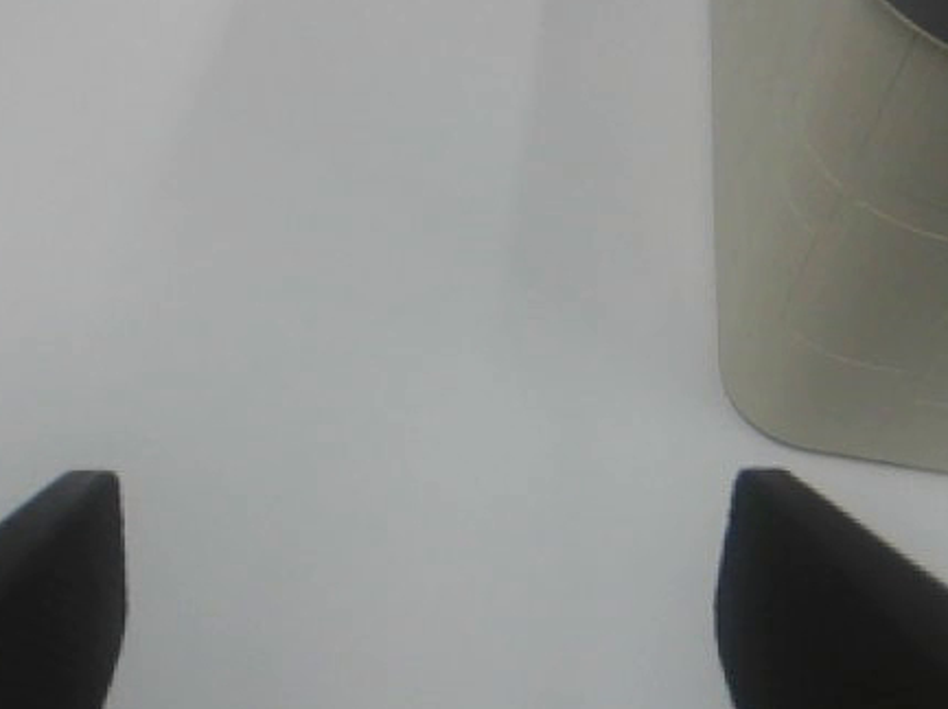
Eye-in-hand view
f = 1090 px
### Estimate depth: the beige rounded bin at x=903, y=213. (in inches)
Its depth is about 11.9 inches.

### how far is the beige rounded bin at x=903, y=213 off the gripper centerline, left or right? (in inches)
Estimate: 5.3 inches to the right.

